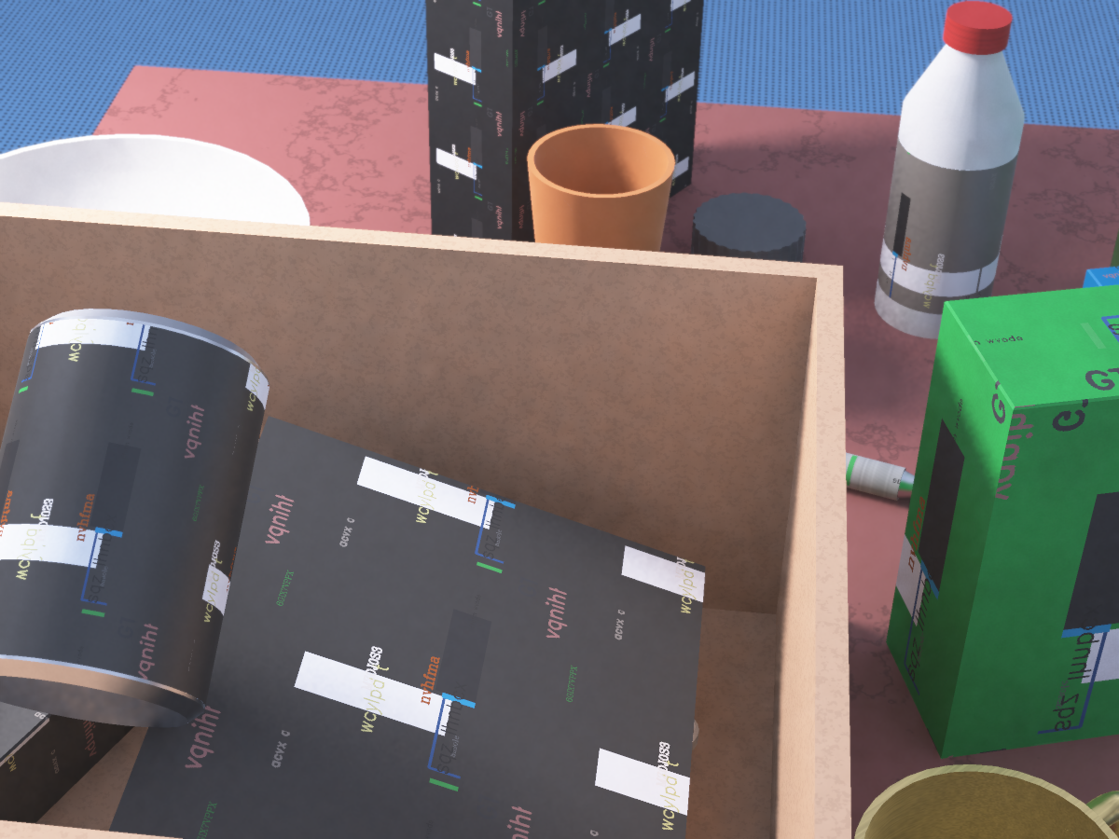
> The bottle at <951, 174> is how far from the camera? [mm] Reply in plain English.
Roughly 897 mm.
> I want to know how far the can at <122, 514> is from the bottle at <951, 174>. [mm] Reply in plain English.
My estimate is 500 mm.
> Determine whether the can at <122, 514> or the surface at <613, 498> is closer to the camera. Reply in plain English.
The nearer one is the can at <122, 514>.
